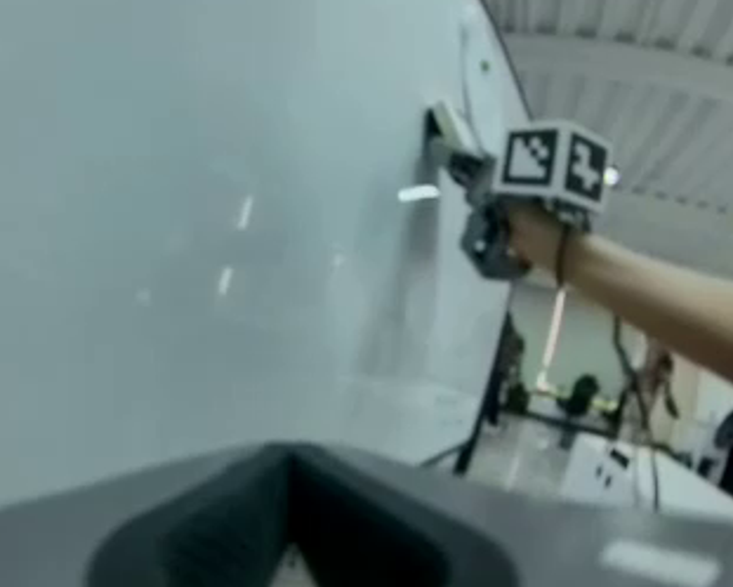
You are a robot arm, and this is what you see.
more remote of point (90, 38) and point (328, 130) ... Point (328, 130)
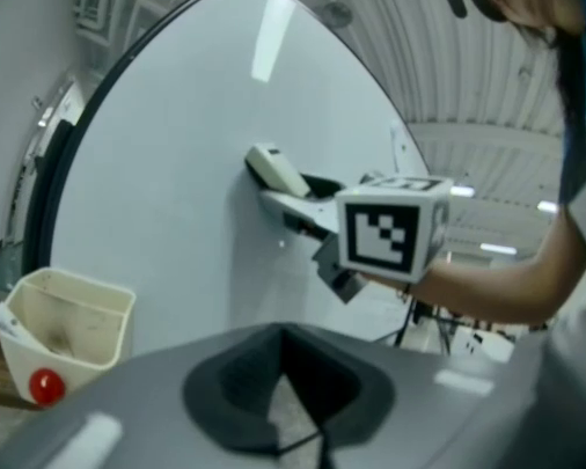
more remote of point (209, 330) and point (295, 96) ... Point (295, 96)
